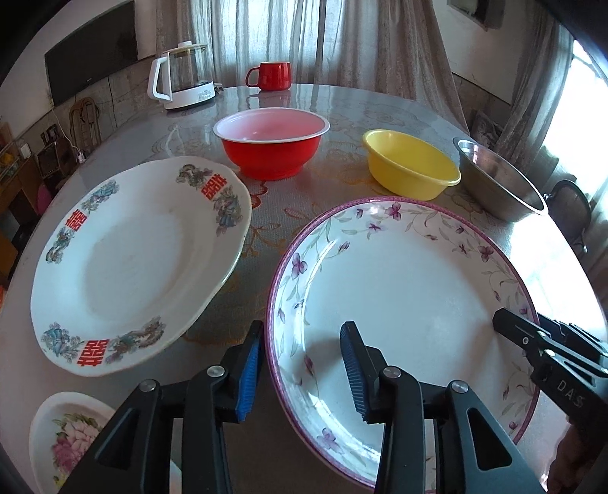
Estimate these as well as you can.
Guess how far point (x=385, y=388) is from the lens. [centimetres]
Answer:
6.9 cm
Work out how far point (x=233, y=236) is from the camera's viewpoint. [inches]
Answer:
5.1 in
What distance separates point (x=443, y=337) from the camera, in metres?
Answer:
0.128 m
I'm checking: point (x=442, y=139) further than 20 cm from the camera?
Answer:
yes
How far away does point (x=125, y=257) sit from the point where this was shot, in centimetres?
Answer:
14.8 cm
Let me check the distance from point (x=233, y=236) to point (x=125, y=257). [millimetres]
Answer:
104 mm
